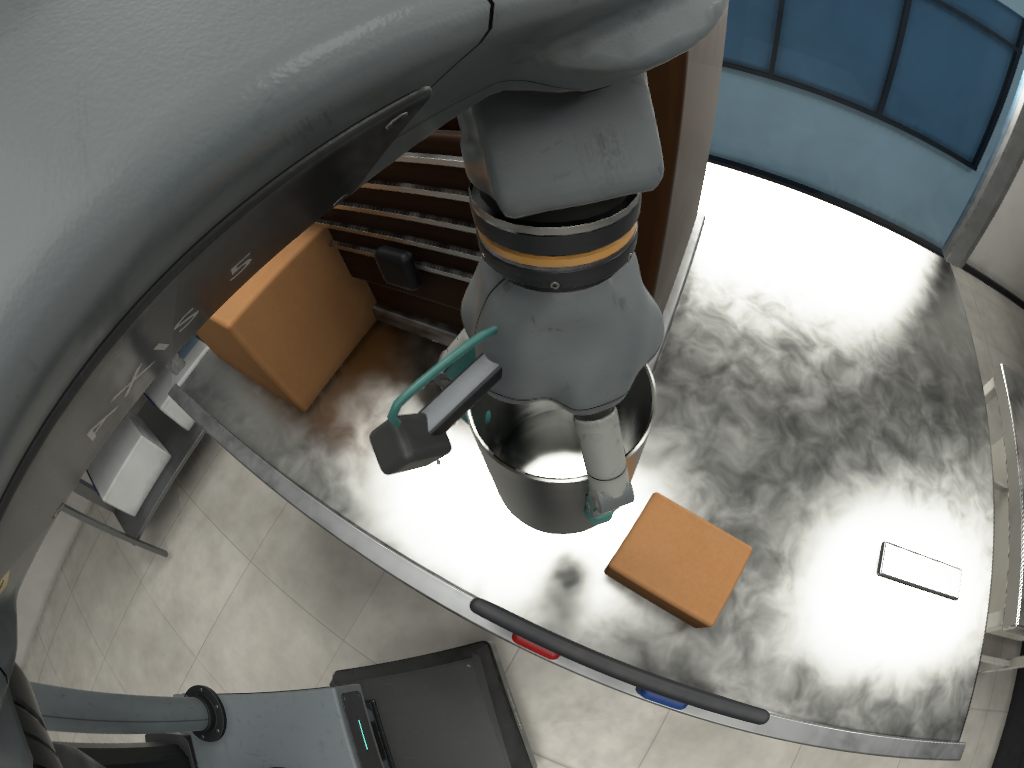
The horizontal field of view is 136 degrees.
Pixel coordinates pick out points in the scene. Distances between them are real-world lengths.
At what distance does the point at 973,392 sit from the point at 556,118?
115.5 centimetres

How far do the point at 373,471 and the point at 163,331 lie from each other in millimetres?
672

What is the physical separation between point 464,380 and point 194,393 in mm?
969

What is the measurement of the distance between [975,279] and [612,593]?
3.797m

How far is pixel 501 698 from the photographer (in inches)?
39.04

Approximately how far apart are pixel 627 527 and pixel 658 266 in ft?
1.181

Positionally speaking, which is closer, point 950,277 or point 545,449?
point 545,449

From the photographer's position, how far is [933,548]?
454 millimetres

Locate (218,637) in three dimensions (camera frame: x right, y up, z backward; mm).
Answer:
(-1214, -1048, -1283)

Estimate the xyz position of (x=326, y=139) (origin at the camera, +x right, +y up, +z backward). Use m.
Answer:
(-0.019, 0.025, -0.037)

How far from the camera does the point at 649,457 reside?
0.634 meters

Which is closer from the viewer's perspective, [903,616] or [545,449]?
[545,449]

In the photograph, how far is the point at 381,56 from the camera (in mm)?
30

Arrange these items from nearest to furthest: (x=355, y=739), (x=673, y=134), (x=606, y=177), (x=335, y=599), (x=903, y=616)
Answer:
(x=606, y=177), (x=673, y=134), (x=355, y=739), (x=903, y=616), (x=335, y=599)

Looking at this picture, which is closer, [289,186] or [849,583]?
[289,186]

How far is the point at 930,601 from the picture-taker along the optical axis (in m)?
0.409

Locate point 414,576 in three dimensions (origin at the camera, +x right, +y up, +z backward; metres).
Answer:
(-0.138, -0.273, -0.562)

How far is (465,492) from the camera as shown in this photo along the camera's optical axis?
63.8cm

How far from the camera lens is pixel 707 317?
2.519ft

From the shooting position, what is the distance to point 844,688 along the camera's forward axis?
1.260ft

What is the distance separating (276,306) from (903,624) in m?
1.129

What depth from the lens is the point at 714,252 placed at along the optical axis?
865 millimetres

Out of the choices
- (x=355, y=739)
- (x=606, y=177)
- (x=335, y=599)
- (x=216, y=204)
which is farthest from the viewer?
(x=335, y=599)
